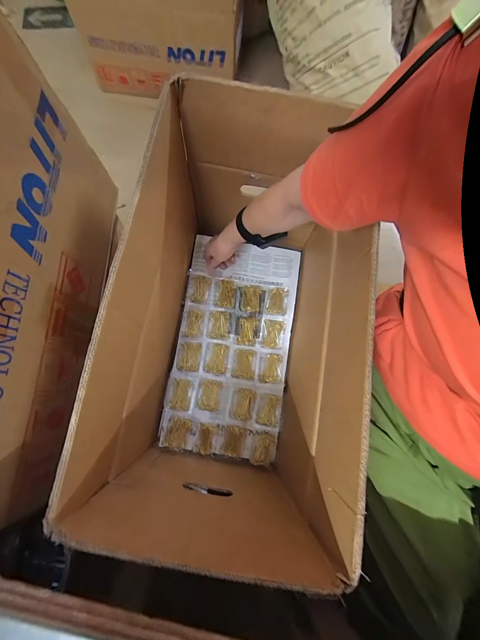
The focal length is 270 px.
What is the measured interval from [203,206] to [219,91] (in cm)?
28.1

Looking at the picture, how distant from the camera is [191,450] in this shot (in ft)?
2.072

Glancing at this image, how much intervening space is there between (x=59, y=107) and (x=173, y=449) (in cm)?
66.5

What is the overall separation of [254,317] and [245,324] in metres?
0.037

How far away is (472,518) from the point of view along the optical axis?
377 mm

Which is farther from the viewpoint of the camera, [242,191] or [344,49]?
[344,49]

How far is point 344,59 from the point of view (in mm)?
983

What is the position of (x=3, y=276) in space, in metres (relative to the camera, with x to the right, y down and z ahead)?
(-0.276, -0.050, 0.308)

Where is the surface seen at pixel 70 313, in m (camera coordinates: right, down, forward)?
(-0.273, -0.010, 0.425)

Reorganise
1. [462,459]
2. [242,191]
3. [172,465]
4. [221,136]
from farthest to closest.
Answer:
[242,191] → [172,465] → [221,136] → [462,459]

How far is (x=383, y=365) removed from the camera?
388 mm

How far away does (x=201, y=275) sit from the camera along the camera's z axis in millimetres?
715

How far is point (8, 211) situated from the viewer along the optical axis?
31.5 cm

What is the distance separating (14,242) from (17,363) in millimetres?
150

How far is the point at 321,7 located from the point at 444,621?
4.934 feet

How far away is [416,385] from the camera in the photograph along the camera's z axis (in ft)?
1.107

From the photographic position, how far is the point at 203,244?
746 mm

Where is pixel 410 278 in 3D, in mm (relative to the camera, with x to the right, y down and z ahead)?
(159, -38, 260)

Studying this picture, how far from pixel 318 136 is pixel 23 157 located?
0.441 meters

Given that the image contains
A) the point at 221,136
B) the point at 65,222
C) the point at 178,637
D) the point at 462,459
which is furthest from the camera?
the point at 221,136

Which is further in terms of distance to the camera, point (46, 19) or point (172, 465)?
point (46, 19)

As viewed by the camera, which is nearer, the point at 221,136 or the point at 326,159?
the point at 326,159

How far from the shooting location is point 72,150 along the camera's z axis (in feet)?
1.400
